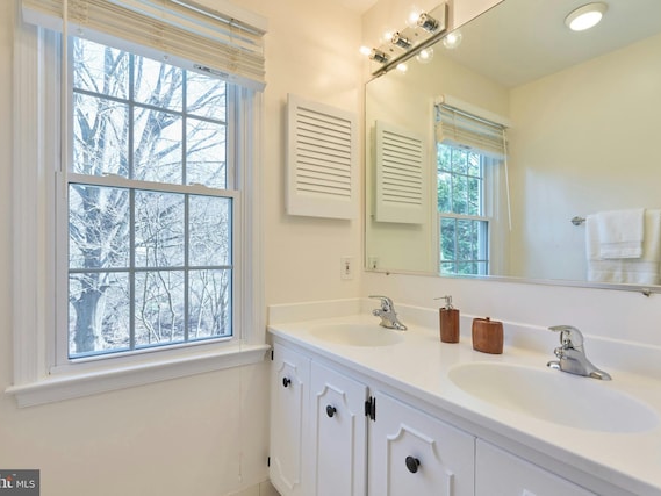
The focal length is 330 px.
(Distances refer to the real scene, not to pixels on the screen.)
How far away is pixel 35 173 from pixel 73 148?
16cm

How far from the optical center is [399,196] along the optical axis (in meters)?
1.70

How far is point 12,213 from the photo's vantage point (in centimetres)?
102

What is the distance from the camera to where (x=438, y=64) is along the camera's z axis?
4.88 feet

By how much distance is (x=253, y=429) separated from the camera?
1.45 m

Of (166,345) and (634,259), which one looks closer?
(634,259)

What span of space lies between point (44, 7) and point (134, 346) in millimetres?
1136

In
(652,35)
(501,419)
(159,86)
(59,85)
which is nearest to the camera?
(501,419)

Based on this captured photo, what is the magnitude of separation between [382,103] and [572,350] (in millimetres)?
1390

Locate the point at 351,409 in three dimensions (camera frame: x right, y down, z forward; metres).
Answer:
(0.07, 0.51, 1.03)

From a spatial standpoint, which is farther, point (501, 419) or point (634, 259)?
point (634, 259)

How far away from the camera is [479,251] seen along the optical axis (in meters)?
1.34

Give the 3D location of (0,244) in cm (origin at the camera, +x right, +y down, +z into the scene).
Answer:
(-100, -1, 100)

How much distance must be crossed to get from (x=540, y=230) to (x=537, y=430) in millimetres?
768

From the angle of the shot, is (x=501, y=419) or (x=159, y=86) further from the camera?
(x=159, y=86)

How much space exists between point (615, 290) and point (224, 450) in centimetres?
153

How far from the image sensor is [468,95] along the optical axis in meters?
1.37

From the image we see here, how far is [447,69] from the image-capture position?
57.3 inches

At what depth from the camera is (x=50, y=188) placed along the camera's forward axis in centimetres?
108

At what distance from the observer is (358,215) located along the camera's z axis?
1768mm

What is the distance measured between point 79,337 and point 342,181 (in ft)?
4.13

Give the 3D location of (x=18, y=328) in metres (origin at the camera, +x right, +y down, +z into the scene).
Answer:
(-0.96, 0.25, 1.02)

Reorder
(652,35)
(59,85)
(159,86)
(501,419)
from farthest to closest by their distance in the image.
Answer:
1. (159,86)
2. (59,85)
3. (652,35)
4. (501,419)
